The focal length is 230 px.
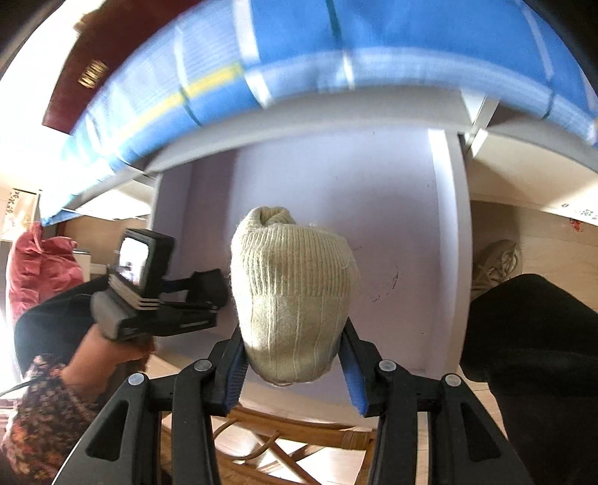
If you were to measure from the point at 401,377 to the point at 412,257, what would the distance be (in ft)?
0.757

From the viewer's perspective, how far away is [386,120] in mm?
186

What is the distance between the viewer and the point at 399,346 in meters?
0.257

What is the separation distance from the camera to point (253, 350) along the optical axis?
8.9cm

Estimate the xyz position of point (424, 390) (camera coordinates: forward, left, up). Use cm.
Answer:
(6.2, -4.5, -4.5)

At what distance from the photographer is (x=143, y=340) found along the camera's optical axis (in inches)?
6.30

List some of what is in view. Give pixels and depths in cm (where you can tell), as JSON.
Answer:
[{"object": "red bag", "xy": [40, 269]}, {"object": "patterned sleeve", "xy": [49, 410]}, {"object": "dark trouser leg", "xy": [530, 335]}, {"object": "drawer", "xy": [392, 194], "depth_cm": 27.8}, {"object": "shoe", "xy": [497, 261]}]

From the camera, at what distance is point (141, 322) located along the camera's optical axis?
162mm

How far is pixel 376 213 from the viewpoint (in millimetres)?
285

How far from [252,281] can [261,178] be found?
30.8 centimetres

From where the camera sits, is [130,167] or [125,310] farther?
[130,167]

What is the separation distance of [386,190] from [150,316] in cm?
30.7

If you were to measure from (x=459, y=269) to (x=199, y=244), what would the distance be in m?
0.390

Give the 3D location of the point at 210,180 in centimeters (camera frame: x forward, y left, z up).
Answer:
(39.4, 15.5, 14.9)

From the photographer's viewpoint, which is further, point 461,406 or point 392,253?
point 392,253

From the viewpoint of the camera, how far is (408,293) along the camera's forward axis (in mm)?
261

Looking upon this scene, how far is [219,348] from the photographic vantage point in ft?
0.282

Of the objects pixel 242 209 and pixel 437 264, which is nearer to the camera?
pixel 437 264
